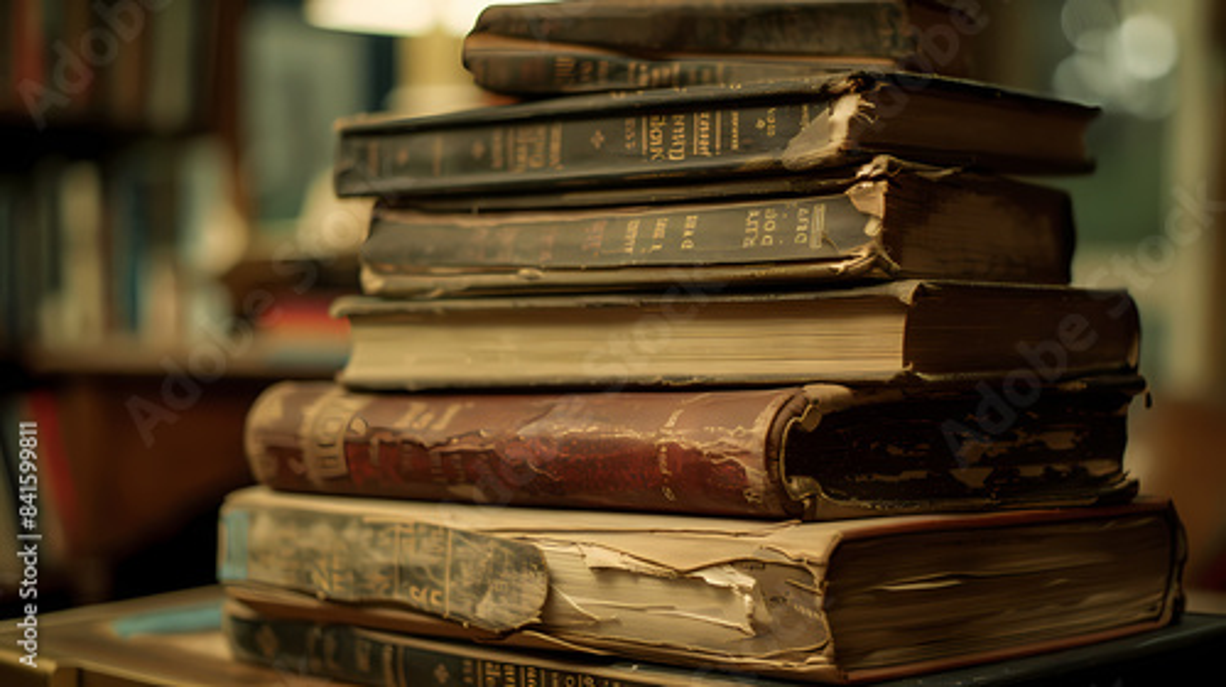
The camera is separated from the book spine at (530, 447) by 31 inches.
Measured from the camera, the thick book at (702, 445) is 30 inches away.
